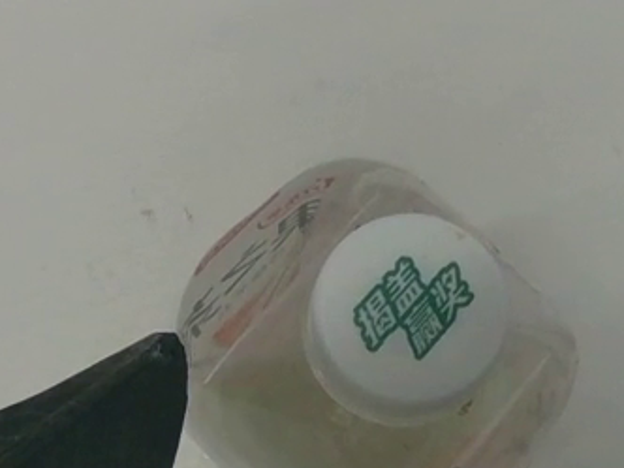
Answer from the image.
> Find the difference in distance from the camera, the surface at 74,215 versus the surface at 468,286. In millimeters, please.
235 mm
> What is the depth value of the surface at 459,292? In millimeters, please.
122 mm
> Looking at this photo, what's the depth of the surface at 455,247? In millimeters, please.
124 mm
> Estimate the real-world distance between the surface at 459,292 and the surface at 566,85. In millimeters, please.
286 mm
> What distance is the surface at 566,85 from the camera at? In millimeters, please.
378 mm
